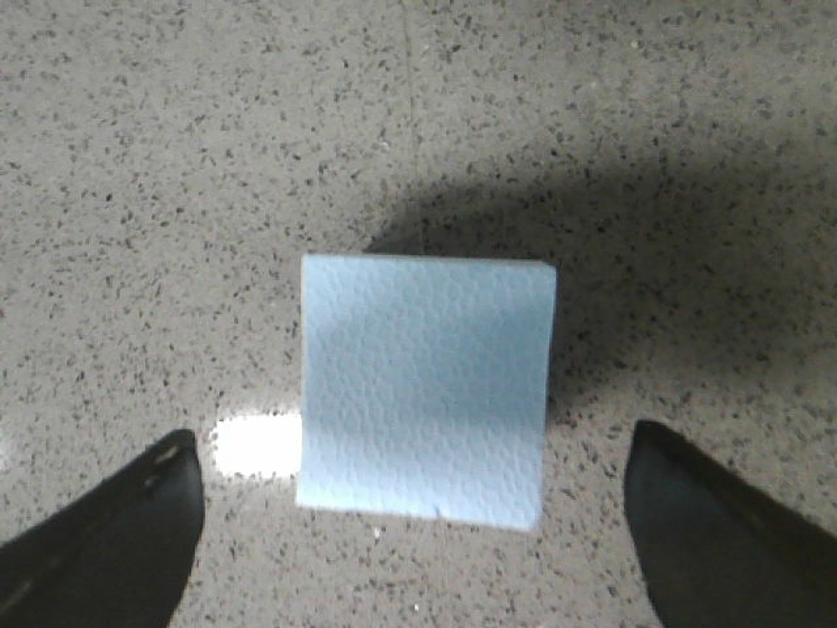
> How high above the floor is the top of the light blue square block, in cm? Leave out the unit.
6.1
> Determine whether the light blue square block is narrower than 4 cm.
No
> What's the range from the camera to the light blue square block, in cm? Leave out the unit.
15.1
